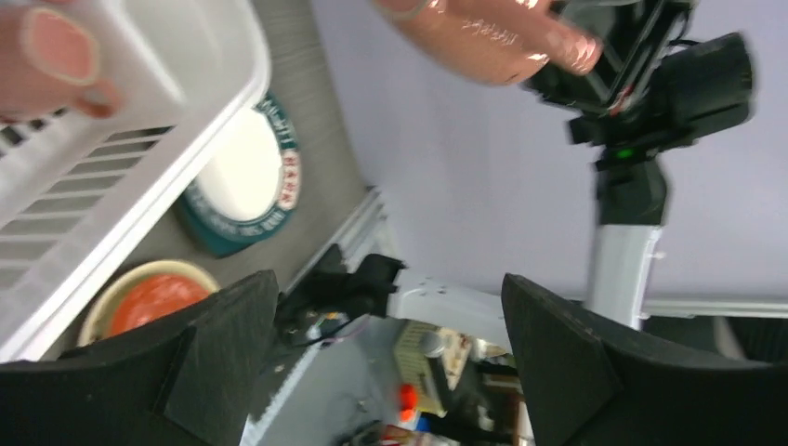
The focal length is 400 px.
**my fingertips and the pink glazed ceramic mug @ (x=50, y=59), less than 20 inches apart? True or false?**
True

